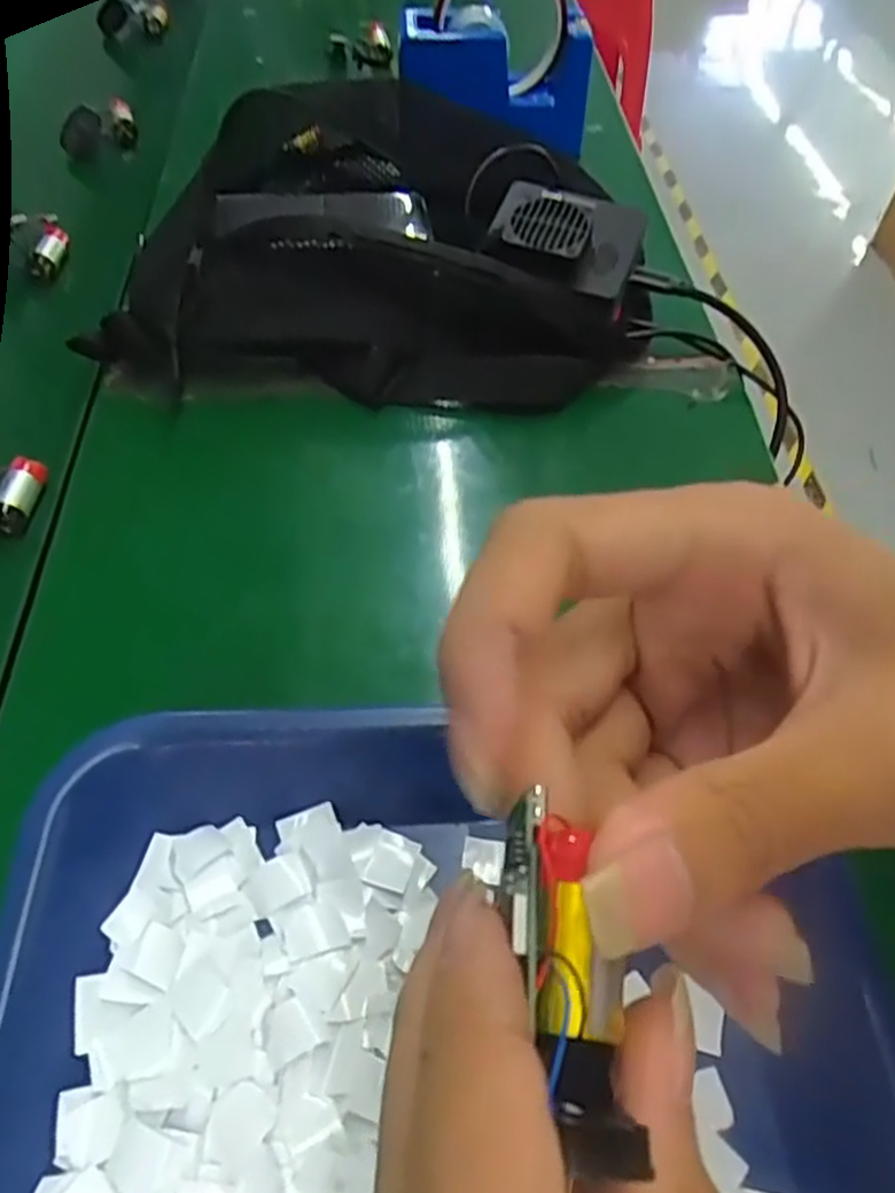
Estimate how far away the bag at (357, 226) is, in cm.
43.0
